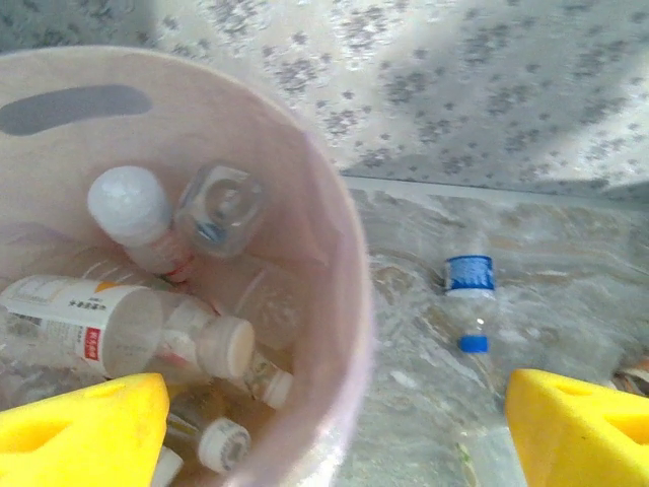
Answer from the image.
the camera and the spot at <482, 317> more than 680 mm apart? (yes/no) no
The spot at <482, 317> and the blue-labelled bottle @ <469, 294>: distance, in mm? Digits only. 61
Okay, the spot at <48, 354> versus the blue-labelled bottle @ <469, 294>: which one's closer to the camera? spot at <48, 354>
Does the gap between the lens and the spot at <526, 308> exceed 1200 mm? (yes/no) no
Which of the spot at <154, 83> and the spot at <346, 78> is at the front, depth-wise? spot at <154, 83>
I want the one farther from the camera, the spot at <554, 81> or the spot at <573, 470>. spot at <554, 81>
